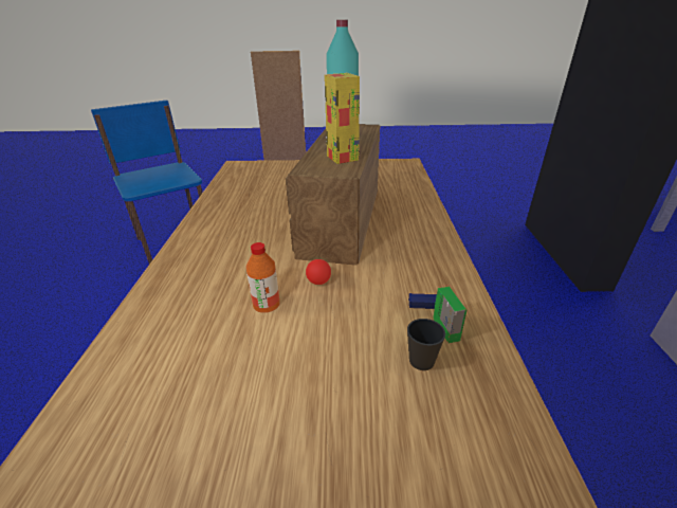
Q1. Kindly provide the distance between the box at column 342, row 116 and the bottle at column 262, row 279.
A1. 436 millimetres

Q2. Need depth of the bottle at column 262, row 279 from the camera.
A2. 822 millimetres

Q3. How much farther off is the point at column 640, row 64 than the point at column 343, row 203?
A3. 695 millimetres

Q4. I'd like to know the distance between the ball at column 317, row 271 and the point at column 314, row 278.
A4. 20 millimetres

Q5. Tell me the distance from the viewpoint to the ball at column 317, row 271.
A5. 916 millimetres

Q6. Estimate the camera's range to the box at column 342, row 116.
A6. 926 millimetres

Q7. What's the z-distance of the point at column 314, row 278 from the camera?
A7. 921 millimetres

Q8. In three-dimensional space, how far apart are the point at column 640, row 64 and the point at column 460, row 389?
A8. 1769 millimetres

